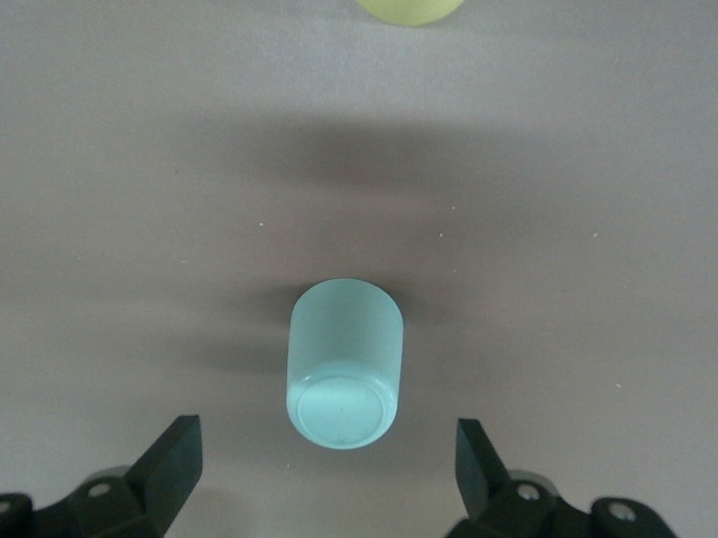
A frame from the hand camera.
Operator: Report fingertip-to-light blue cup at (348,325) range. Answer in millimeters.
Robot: 82
